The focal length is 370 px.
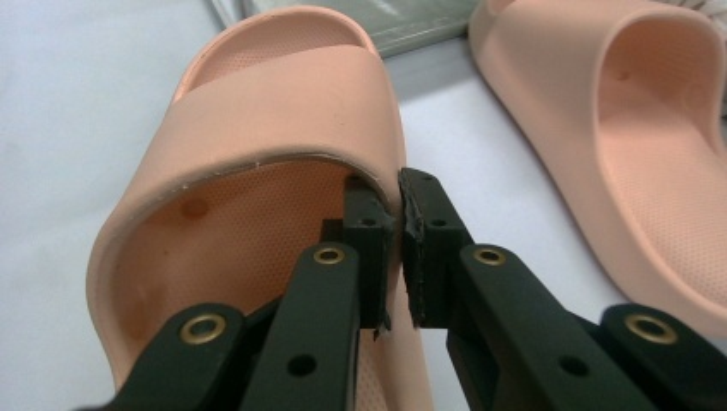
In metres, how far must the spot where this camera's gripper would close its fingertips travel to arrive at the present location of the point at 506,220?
0.132

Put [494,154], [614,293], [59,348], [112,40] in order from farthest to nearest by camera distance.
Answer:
[112,40], [494,154], [614,293], [59,348]

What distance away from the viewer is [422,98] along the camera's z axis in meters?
0.258

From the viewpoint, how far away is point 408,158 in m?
0.232

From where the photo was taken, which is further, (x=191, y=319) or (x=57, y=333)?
(x=57, y=333)

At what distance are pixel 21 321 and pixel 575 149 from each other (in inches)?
11.33

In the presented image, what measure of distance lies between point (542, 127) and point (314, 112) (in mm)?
170

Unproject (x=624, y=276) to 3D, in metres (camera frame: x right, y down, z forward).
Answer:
(0.132, 0.036, 0.187)

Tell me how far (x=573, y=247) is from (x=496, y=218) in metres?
0.045

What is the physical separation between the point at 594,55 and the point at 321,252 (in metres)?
0.183

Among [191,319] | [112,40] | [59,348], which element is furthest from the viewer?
[112,40]

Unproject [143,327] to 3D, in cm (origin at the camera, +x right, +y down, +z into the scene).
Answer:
(-6.4, 3.6, 10.7)

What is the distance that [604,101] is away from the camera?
0.798 feet

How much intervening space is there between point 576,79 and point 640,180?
67 mm

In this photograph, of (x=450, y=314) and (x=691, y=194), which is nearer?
(x=450, y=314)

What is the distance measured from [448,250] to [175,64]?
0.256m

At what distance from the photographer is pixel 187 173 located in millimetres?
90

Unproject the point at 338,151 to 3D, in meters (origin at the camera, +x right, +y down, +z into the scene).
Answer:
(-0.006, -0.014, 0.095)

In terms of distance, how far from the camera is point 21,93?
0.238m

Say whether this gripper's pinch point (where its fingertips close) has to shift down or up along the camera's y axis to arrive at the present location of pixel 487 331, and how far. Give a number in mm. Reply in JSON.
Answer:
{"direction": "down", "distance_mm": 26}

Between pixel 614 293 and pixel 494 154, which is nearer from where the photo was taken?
pixel 614 293

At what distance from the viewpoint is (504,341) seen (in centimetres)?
5.7

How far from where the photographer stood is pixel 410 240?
0.088m

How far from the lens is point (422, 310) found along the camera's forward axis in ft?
0.277

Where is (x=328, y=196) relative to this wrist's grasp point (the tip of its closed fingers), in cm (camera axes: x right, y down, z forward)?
(-1.9, 0.1, 4.3)

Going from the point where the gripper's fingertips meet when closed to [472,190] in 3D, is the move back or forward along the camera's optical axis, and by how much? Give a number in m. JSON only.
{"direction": "forward", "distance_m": 0.115}

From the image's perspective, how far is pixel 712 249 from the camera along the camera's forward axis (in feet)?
0.599
